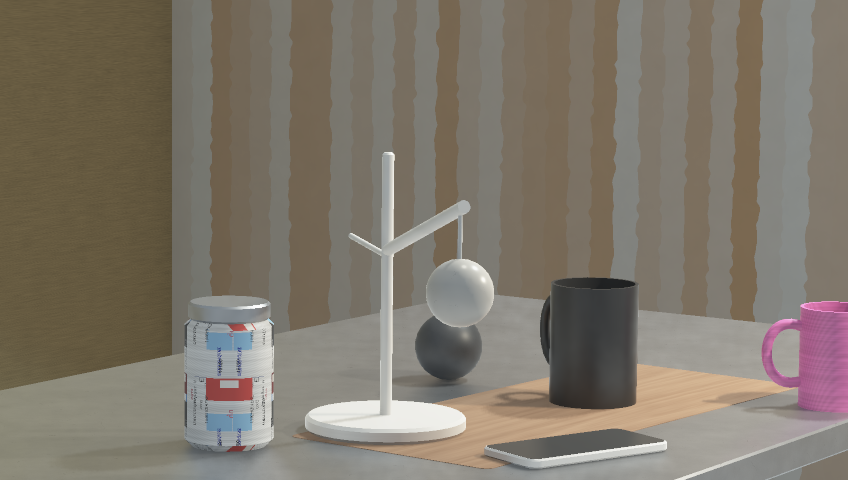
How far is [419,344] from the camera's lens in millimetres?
2664

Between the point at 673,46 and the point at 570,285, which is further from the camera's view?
the point at 673,46

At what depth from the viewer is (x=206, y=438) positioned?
2314mm

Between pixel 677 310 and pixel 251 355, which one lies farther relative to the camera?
pixel 677 310

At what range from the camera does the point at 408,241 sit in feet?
7.68

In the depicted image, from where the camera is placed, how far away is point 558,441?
2.33 m

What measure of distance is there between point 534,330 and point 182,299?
3.85 m

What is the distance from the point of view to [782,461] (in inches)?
93.98

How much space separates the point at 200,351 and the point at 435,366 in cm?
40.4

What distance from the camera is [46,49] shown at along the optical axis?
6.32m

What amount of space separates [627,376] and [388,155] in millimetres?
338

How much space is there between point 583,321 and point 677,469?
0.29m

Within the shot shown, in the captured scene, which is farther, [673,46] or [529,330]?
[673,46]

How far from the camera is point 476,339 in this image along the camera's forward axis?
266.3cm

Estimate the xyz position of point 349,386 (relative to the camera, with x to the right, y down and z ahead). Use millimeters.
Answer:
(-73, 143, 2639)

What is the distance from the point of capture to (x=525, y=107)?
244.52 inches

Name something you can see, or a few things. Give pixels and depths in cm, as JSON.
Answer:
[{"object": "mug", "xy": [816, 356], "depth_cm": 253.4}, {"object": "ball", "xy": [460, 293], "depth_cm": 221.7}]

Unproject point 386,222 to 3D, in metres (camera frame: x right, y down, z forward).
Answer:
(-0.033, -0.015, 2.392)
